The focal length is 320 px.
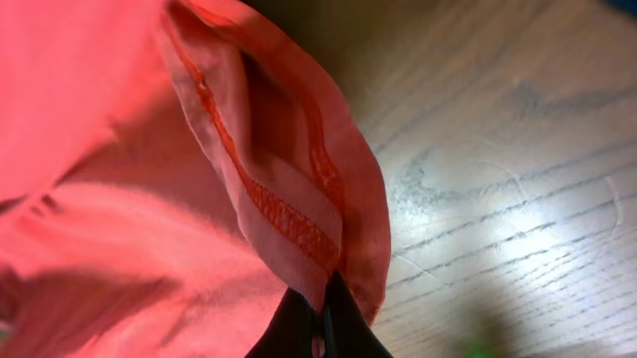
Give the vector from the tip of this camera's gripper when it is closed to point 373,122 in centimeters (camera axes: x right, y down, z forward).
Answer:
(3.5, -6.7, 9.7)

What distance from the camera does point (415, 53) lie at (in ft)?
0.560

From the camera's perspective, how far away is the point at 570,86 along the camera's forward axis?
15.5 centimetres

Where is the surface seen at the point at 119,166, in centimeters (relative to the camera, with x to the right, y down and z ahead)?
(-15.9, -0.9, 26.1)

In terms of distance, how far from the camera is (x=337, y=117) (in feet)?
0.469

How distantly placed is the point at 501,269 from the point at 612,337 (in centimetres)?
7.8

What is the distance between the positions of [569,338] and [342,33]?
0.790 feet

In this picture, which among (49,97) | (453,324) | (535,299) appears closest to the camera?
(535,299)

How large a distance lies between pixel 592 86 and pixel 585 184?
2.05 inches

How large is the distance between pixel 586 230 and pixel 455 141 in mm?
88

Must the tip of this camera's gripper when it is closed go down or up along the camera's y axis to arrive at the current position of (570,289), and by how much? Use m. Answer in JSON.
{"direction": "down", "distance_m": 0.034}

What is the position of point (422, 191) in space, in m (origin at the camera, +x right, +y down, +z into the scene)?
(0.066, 0.009, 0.200)

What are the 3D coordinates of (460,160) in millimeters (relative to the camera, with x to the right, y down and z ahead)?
(83, -10, 186)

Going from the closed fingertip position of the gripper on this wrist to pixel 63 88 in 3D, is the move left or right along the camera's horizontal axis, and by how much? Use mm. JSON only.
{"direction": "left", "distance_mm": 198}

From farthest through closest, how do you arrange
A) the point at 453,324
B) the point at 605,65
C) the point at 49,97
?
the point at 49,97
the point at 453,324
the point at 605,65

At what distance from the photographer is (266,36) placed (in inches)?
6.85

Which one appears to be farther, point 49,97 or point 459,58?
point 49,97

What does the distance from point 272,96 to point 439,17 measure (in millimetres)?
93

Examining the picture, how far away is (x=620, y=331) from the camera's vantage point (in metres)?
0.197

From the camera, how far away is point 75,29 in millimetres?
224

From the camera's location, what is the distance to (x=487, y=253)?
0.203m

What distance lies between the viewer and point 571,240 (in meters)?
0.184

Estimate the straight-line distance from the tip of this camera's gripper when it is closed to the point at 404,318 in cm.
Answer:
18.0

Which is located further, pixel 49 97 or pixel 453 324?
pixel 49 97

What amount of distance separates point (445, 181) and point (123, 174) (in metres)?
0.242

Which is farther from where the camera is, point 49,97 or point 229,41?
point 49,97

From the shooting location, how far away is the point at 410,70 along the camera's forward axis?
0.573 feet
